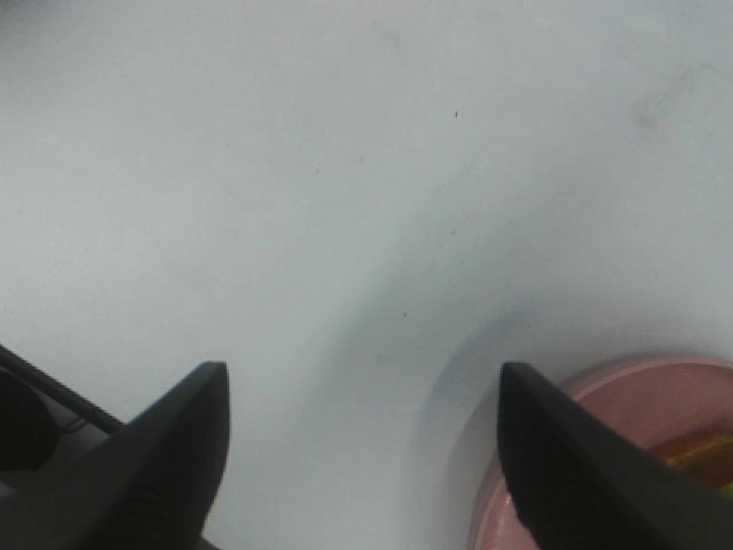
Query: Report the depth value at the spot at pixel (233, 236). No need to be exact. Use a full sentence.
Result: The camera is separated from the spot at pixel (233, 236) by 281 mm.
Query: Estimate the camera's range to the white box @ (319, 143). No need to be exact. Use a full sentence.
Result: I can't see the white box here.
Query: Find the flat pink plate and give the pixel.
Result: (624, 401)
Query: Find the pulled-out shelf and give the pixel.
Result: I'd need a view that shows the pulled-out shelf, and this one doesn't.
